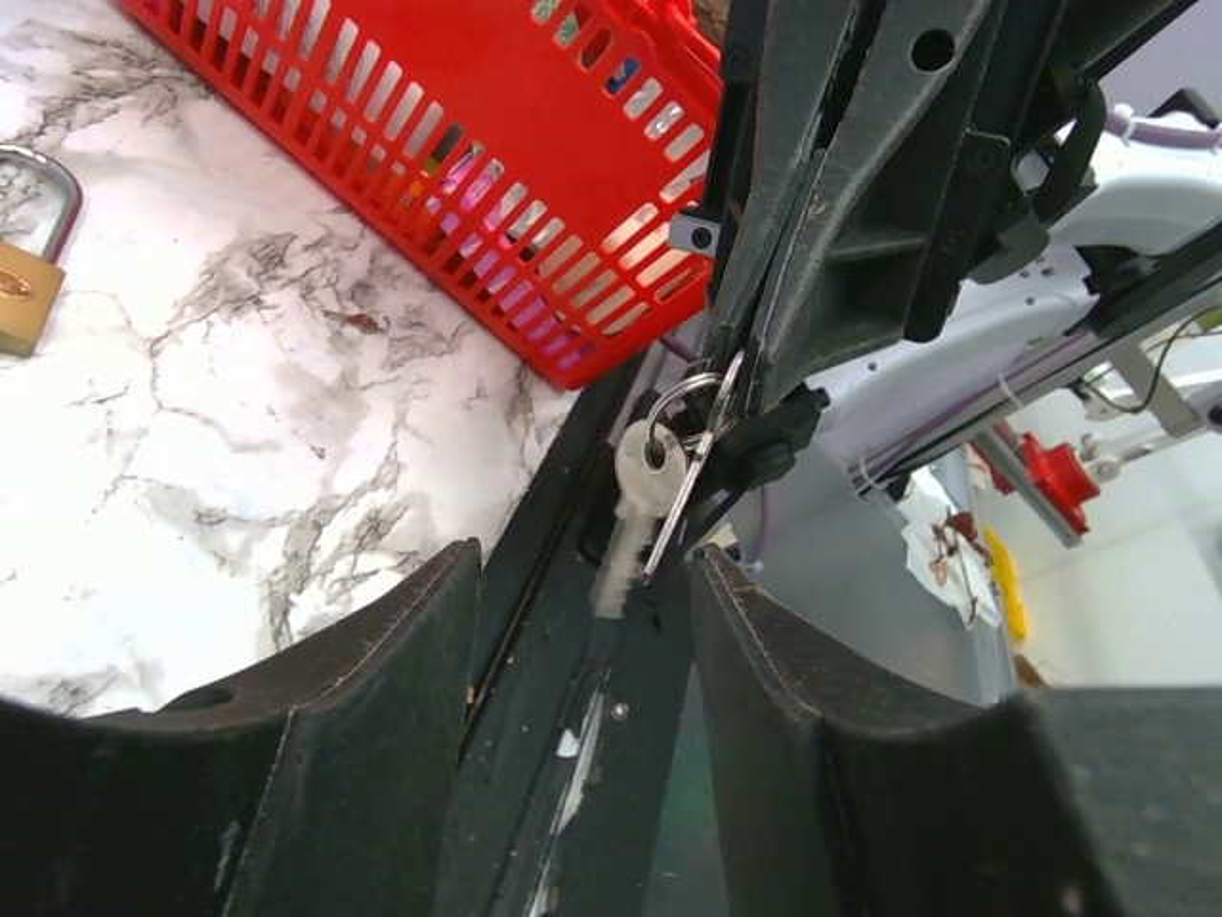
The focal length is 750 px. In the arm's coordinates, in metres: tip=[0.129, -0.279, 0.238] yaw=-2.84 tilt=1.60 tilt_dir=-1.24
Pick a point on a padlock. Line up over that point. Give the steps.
Padlock: at (23, 308)
Going straight down, the gripper lands at: (215, 826)
Error right in the picture ≈ -0.147 m
Error up in the picture ≈ 0.168 m
Picture right, in the arm's axes = (cos(yaw), sin(yaw)) = (cos(-2.84), sin(-2.84)) = (-0.955, -0.297)
Picture up, in the arm's axes = (-sin(yaw), cos(yaw)) = (0.297, -0.955)
Move = error right * picture right + error up * picture up = -0.147 * (-0.955, -0.297) + 0.168 * (0.297, -0.955) = (0.190, -0.117) m
Target = tip + move = (0.129, -0.279) + (0.190, -0.117) = (0.319, -0.396) m
Distance to move = sqrt(0.190^2 + (-0.117)^2) = 0.223 m
Already lined up (within 0.02 m)? 0.223 >= 0.02, so no
